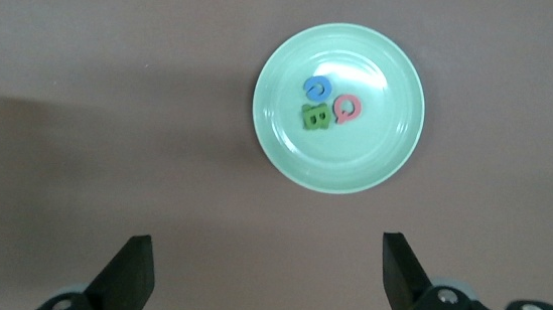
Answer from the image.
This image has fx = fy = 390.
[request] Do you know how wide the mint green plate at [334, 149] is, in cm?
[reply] Close to 19.7 cm.
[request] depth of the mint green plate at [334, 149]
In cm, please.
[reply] Its depth is about 47.3 cm.
